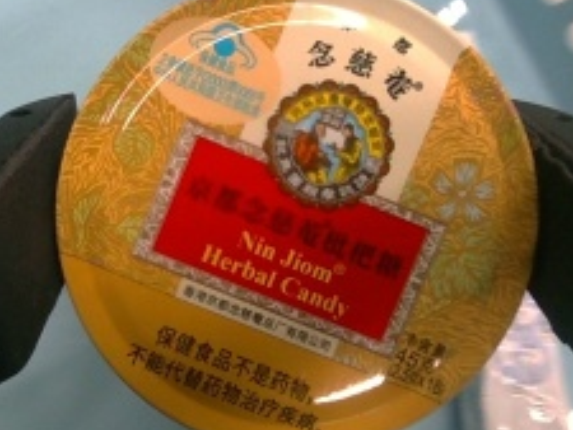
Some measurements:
How much distance lies between the spot at (148, 339) and the spot at (278, 245), point to point (inches)? Leave out the unit.
0.9

How much distance lies between the spot at (309, 232) and the spot at (108, 220), point to point (inches)? Leave out the unit.
1.1

How much distance lies between the spot at (309, 240) and the spot at (258, 31), point to point (inches)? Leave out the unit.
1.1

Depth estimate for the spot at (278, 245), please. In inches, please. Leave out the unit.
2.9

Estimate depth: the spot at (309, 240). In inches, please. Leave out the unit.
2.9

depth of the spot at (148, 339)
In inches, please. Leave out the unit.
3.0

